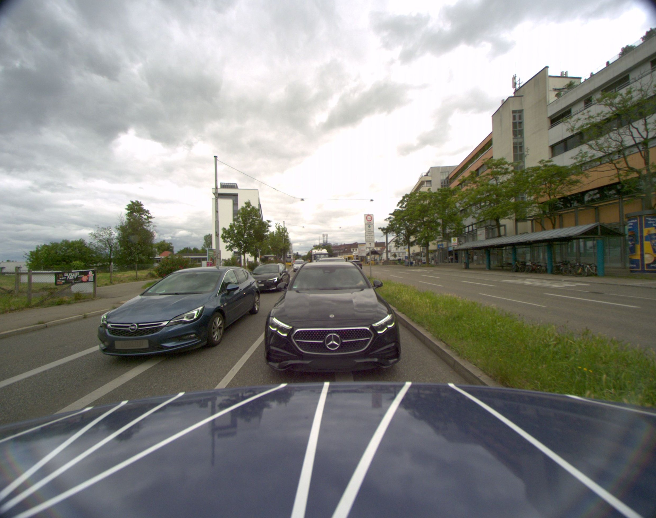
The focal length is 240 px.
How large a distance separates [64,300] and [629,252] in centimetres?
3110

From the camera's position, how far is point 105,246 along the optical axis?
43.2 m

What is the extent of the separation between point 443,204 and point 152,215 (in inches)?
2402

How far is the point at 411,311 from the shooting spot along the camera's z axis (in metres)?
6.12

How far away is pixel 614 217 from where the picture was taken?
23.3 m

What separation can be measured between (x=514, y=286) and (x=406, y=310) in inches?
484

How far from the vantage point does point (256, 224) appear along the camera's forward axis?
2886 centimetres

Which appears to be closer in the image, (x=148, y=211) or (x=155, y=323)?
(x=155, y=323)

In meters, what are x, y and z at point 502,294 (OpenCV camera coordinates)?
(8.32, 1.68, 11.54)

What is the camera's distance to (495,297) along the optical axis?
1053 cm

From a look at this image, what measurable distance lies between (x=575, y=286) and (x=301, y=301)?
18.2m

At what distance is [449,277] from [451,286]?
22.6ft

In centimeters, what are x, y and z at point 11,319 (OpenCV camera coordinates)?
(-962, 182, 730)

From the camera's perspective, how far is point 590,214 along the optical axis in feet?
82.8

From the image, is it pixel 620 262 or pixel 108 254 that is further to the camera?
pixel 108 254

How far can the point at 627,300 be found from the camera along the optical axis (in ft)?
32.1

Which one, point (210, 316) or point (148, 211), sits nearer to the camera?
point (210, 316)

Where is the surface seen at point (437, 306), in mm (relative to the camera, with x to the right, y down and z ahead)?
(2789, 1214, 6160)

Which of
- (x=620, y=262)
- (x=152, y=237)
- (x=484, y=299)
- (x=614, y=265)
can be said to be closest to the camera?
(x=484, y=299)

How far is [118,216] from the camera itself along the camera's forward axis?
154 ft

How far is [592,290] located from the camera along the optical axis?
41.7 ft

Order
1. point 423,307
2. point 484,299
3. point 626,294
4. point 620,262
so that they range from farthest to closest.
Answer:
point 620,262
point 626,294
point 484,299
point 423,307

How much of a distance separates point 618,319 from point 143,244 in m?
60.5
